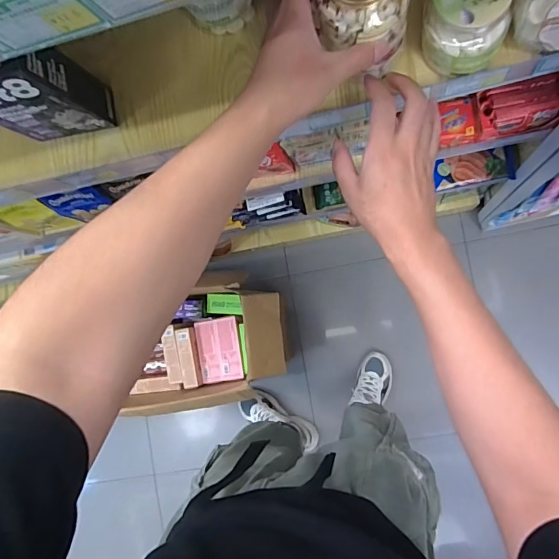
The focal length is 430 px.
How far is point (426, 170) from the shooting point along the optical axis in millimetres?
407

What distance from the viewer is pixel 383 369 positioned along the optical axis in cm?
134.3

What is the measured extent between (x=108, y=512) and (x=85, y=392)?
5.136 feet

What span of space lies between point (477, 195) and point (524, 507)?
1.087 m

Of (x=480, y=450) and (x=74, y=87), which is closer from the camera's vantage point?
(x=480, y=450)

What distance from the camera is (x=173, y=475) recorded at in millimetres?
1616

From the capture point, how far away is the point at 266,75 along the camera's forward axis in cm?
36.2

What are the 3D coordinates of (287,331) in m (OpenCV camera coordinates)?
(0.039, 0.182, 1.525)

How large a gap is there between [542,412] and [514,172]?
713mm

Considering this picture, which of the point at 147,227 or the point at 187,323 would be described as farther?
the point at 187,323

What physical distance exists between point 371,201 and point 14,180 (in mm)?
481

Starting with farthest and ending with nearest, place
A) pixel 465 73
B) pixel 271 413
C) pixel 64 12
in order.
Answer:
pixel 271 413
pixel 465 73
pixel 64 12

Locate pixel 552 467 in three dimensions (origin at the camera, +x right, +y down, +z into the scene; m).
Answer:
(0.207, 0.143, 0.303)

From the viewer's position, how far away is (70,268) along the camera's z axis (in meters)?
0.285

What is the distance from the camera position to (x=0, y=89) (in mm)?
459

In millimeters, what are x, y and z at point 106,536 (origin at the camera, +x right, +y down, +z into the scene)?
(-568, 868, 1564)

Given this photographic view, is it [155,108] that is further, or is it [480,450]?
[155,108]

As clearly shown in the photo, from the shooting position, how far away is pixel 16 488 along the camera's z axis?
215 millimetres

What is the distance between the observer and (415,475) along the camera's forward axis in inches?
26.04

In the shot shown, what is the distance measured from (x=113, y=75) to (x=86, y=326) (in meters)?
0.409

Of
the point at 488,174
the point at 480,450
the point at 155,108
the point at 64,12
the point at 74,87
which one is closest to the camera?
the point at 64,12

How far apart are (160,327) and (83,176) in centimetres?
32.5

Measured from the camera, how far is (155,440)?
1.617m
